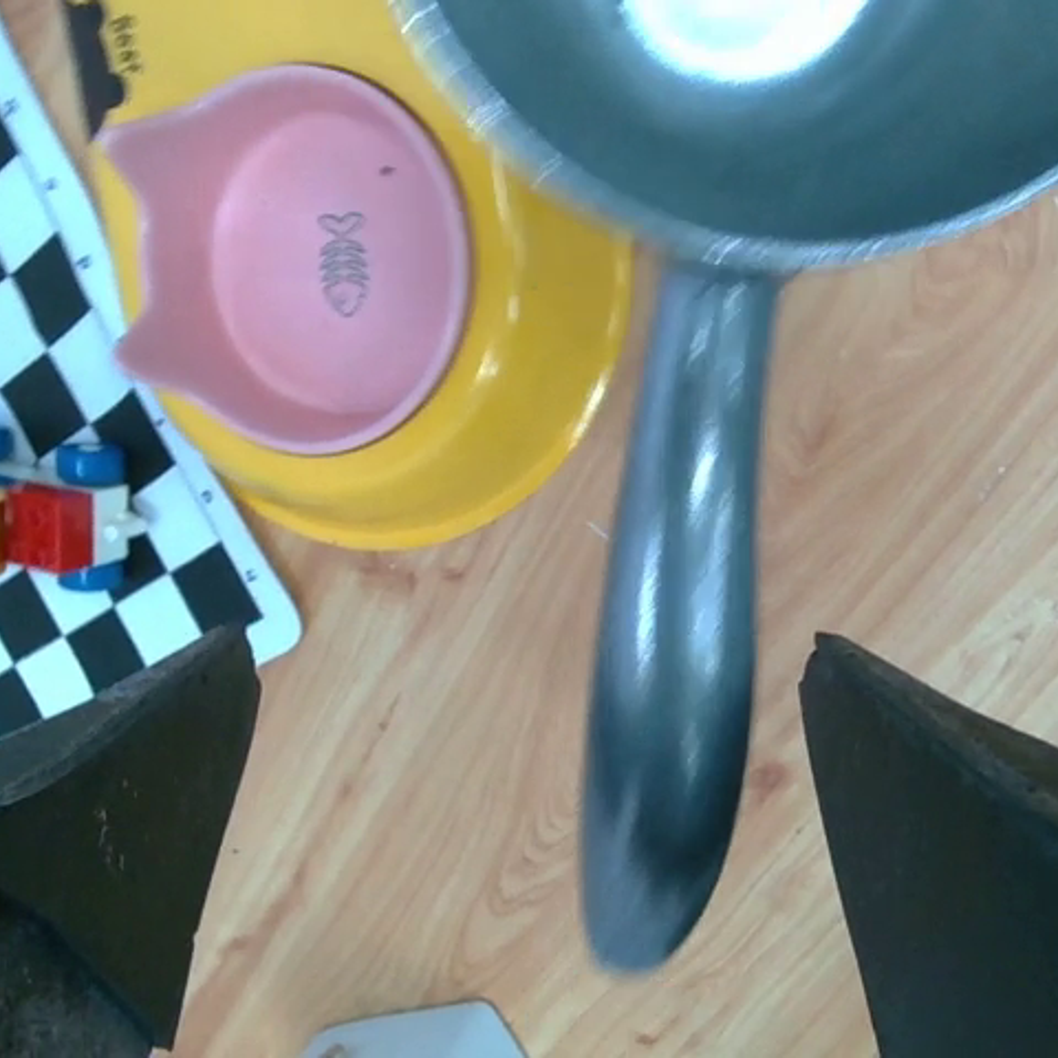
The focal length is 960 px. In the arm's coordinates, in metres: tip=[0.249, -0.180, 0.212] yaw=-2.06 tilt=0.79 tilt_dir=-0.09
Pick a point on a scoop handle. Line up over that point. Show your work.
Scoop handle: pixel (675, 704)
Spot straight below the gripper: (734, 497)
Gap right in the image ≈ 0.031 m (as if seen from straight overhead; perspective puts the point's pixel left of the landing spot)
Gap up in the image ≈ 0.008 m (as if seen from straight overhead; perspective puts the point's pixel below the landing spot)
Image right, in the arm's axes = (cos(yaw), sin(yaw)) = (cos(-2.06), sin(-2.06)) = (-0.470, -0.883)
Image up, in the arm's axes = (-sin(yaw), cos(yaw)) = (0.883, -0.470)
Move = gap right * image right + gap up * image up = 0.031 * (-0.470, -0.883) + 0.008 * (0.883, -0.470) = (-0.008, -0.031) m
Target = tip + move = (0.249, -0.180) + (-0.008, -0.031) = (0.241, -0.211) m
Length of the move = sqrt((-0.008)^2 + (-0.031)^2) = 0.032 m
Already lined up (within 0.02 m)? 0.032 >= 0.02, so no
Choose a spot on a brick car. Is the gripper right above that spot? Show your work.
Brick car: pixel (5, 525)
Spot straight below the gripper: (734, 497)
Gap right in the image ≈ -0.276 m
Gap up in the image ≈ -0.022 m
Image right, in the arm's axes = (cos(yaw), sin(yaw)) = (cos(-2.06), sin(-2.06)) = (-0.470, -0.883)
Image up, in the arm's axes = (-sin(yaw), cos(yaw)) = (0.883, -0.470)
Move = gap right * image right + gap up * image up = -0.276 * (-0.470, -0.883) + (-0.022) * (0.883, -0.470) = (0.110, 0.254) m
Target = tip + move = (0.249, -0.180) + (0.110, 0.254) = (0.359, 0.074) m
Length of the move = sqrt(0.110^2 + 0.254^2) = 0.277 m
Lined up (within 0.02 m)? 0.277 >= 0.02, so no
